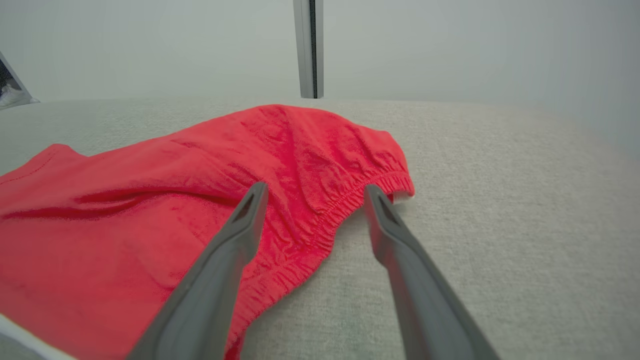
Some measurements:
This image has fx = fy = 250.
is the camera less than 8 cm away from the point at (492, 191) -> no
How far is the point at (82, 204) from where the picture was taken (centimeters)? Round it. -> 16 cm
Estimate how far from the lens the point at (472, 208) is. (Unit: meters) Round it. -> 0.18 m
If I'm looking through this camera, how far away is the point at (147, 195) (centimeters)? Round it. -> 16 cm
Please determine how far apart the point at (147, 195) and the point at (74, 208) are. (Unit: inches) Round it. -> 2 in
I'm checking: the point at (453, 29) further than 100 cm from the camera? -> no
